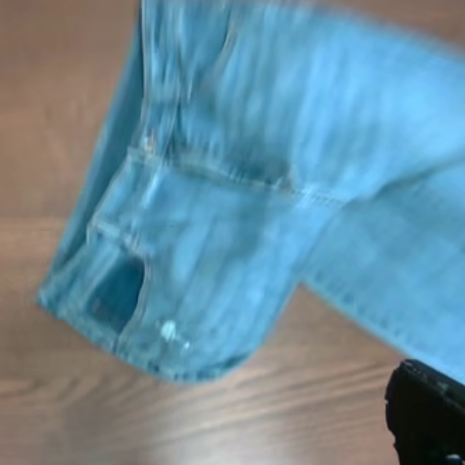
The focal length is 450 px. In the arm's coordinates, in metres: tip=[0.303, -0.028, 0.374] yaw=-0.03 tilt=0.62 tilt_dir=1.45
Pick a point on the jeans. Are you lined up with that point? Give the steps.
Jeans: at (288, 229)
Where the gripper would land if it went straight down: (150, 308)
Error right in the image ≈ 0.124 m
Error up in the image ≈ 0.074 m
Image right, in the arm's axes = (cos(yaw), sin(yaw)) = (cos(-0.03), sin(-0.03)) = (1.000, -0.030)
Image up, in the arm's axes = (-sin(yaw), cos(yaw)) = (0.030, 1.000)
Move = error right · image right + error up · image up = 0.124 · (1.000, -0.030) + 0.074 · (0.030, 1.000) = (0.126, 0.070) m
Goal = tip + move = (0.303, -0.028) + (0.126, 0.070) = (0.429, 0.042) m
Length of the move = √(0.126² + 0.070²) = 0.144 m
Lined up (within 0.02 m)? 0.144 ≥ 0.02, so no
